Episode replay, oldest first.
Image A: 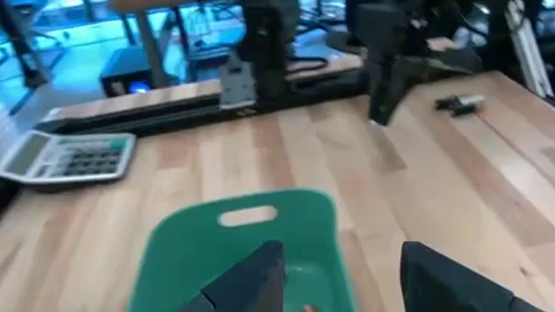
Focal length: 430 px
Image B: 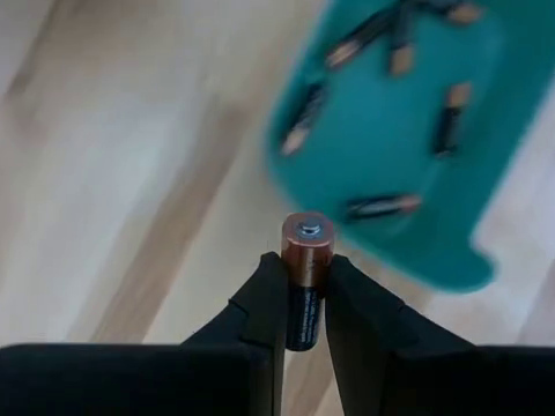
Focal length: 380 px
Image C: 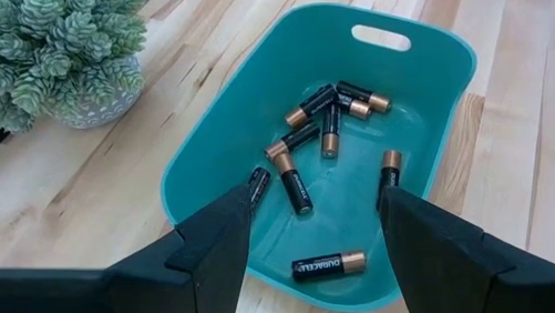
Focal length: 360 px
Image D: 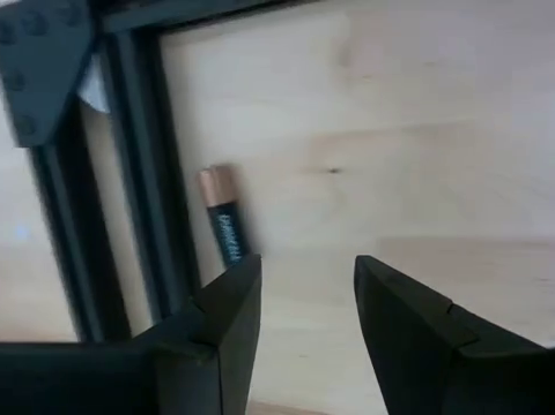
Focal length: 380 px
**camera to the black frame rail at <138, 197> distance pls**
0.171 metres

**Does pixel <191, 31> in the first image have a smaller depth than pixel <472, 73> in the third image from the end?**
Nope

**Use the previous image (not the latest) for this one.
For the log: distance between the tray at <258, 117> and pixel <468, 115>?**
0.181 metres

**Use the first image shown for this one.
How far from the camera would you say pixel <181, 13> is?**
3.061 metres

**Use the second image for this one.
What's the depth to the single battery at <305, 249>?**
0.090 metres

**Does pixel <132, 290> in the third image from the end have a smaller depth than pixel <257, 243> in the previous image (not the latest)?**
Yep

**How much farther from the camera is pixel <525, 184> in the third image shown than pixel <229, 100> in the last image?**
0.105 metres

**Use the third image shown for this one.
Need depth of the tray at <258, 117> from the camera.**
0.284 metres

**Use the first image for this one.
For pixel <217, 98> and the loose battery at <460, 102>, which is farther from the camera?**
Pixel <217, 98>

